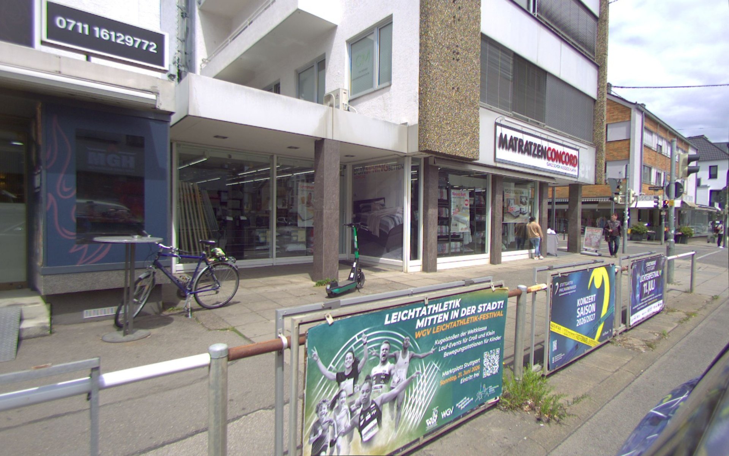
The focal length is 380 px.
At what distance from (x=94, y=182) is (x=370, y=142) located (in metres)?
5.18

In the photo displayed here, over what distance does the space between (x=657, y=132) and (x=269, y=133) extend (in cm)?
3601

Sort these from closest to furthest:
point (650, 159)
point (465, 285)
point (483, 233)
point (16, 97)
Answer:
point (16, 97) < point (465, 285) < point (483, 233) < point (650, 159)

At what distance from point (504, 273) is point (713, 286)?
466 cm

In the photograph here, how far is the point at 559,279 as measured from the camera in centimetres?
896

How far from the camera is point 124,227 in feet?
16.5

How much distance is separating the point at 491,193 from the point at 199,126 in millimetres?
8705

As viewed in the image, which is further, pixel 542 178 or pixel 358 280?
pixel 542 178

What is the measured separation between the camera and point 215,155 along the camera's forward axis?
30.7 feet

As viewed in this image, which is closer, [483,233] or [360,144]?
[360,144]

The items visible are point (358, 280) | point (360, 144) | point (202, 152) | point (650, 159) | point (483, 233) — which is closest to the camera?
point (358, 280)

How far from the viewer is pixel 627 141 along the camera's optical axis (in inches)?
1098

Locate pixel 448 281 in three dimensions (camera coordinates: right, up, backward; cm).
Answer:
(197, -124, -837)

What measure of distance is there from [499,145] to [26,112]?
34.6 feet

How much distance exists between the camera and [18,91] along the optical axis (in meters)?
4.25

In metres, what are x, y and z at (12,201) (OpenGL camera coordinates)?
(-4.97, 0.30, -5.39)

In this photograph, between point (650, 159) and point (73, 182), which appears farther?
point (650, 159)

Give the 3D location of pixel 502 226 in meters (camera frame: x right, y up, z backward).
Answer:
(4.51, -0.08, -11.89)

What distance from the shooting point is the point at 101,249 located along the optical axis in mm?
4834

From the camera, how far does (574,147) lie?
14.5 m

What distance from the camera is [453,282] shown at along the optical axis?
8203 millimetres

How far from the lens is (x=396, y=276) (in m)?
8.70

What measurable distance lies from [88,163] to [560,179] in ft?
52.1
